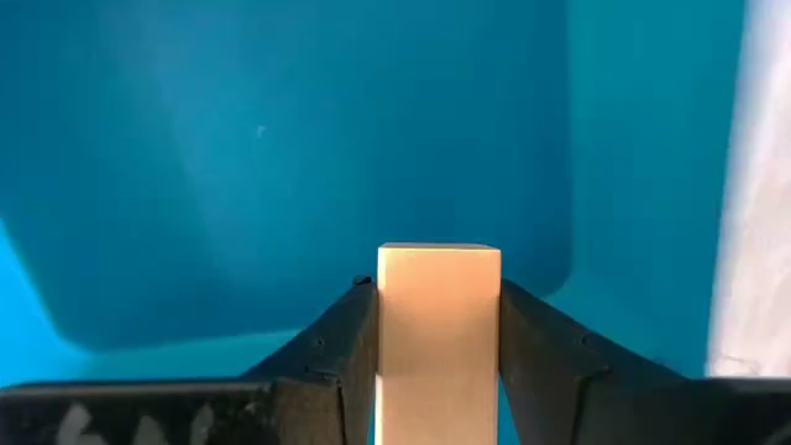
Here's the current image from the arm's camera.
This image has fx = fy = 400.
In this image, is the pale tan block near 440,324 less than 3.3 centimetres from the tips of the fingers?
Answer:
Yes.
